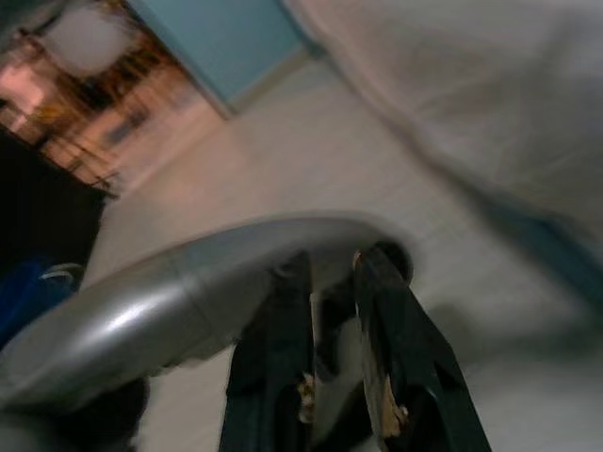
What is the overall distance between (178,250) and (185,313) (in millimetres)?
52

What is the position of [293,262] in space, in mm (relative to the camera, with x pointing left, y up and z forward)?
(2, -11, 106)

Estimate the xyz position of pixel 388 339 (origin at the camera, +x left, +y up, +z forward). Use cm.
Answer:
(-1.6, -2.1, 7.0)

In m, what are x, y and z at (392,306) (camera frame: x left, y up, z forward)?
(-0.018, -0.017, 0.076)

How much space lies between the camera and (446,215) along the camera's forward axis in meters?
0.85

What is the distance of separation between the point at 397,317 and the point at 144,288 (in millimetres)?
266

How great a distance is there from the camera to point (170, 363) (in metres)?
0.30

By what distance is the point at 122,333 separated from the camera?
29.1 centimetres

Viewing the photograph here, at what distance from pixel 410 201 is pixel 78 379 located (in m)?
0.79

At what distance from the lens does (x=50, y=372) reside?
0.28 metres

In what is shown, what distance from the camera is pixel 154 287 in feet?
0.97

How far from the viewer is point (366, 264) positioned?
0.307 ft

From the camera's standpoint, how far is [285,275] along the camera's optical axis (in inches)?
3.65

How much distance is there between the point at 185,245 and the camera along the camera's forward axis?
320 millimetres

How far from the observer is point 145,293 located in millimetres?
297
